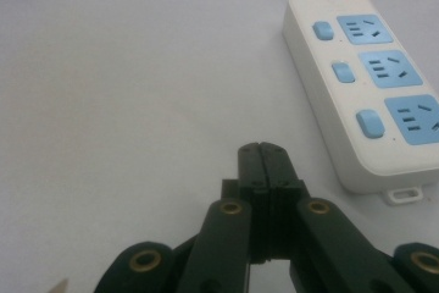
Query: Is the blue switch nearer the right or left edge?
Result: right
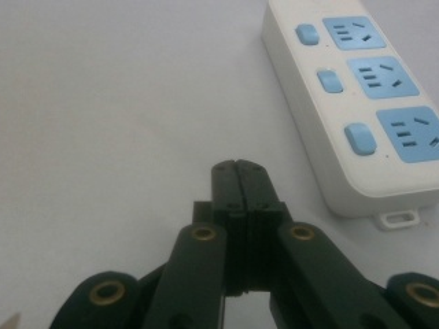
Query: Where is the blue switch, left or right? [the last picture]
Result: right
